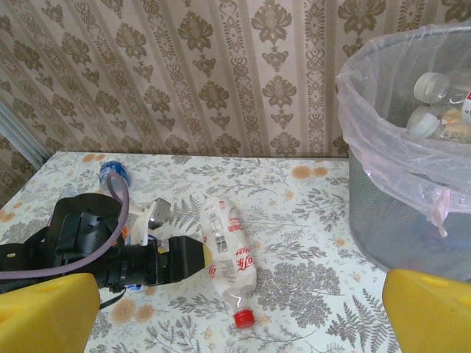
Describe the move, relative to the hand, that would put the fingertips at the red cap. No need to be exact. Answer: 11 millimetres right / 297 millimetres down / 222 millimetres forward.
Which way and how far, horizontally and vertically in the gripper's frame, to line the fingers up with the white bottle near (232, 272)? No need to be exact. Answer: 7 millimetres left / 278 millimetres down.
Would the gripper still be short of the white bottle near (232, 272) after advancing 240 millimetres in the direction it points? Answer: Yes.
